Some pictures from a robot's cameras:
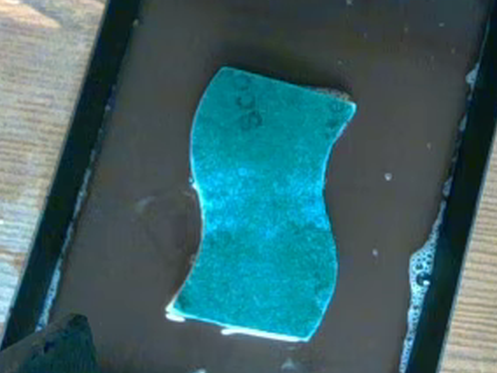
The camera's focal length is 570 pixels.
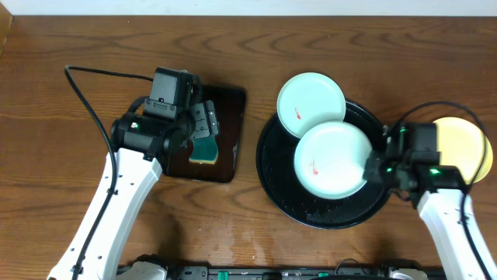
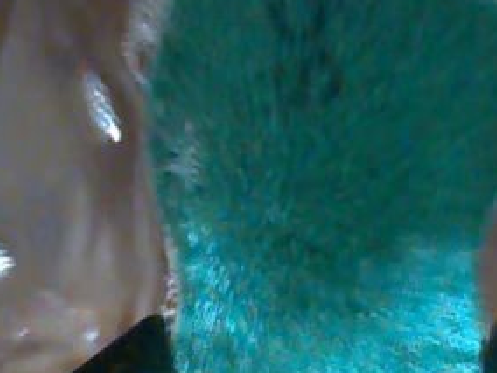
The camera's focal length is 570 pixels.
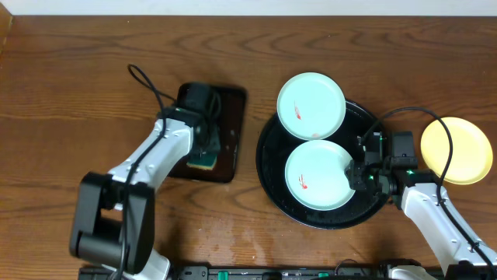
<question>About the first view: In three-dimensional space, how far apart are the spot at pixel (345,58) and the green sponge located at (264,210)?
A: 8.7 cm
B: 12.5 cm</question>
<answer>A: 8.7 cm</answer>
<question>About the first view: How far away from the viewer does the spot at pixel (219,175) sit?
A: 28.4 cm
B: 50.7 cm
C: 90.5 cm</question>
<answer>A: 28.4 cm</answer>
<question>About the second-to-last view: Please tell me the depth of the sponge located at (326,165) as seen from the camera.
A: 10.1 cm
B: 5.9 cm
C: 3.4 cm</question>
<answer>A: 10.1 cm</answer>
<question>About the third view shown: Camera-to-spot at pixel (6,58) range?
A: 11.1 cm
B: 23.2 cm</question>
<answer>A: 11.1 cm</answer>
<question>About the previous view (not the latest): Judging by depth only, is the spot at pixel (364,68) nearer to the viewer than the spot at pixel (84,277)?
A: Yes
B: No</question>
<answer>A: Yes</answer>
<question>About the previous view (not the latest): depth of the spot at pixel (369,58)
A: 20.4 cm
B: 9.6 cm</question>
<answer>B: 9.6 cm</answer>
